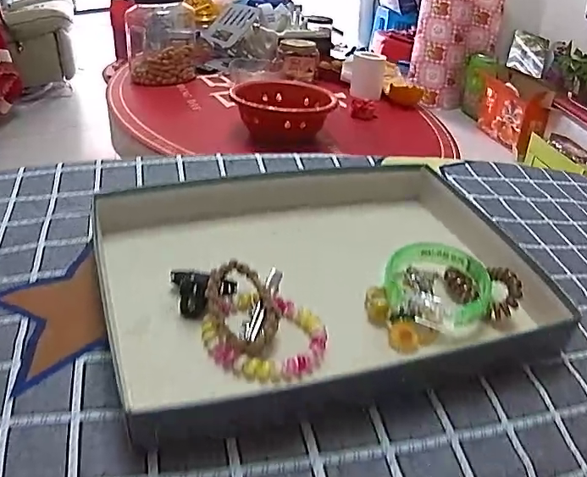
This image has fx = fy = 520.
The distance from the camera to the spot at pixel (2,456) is 21 centimetres.
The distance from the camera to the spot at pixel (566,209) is 53 centimetres.
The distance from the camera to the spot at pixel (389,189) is 46 centimetres.
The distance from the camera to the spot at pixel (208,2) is 150 centimetres.
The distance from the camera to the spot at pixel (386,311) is 32 centimetres.
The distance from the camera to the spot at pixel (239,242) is 39 centimetres.
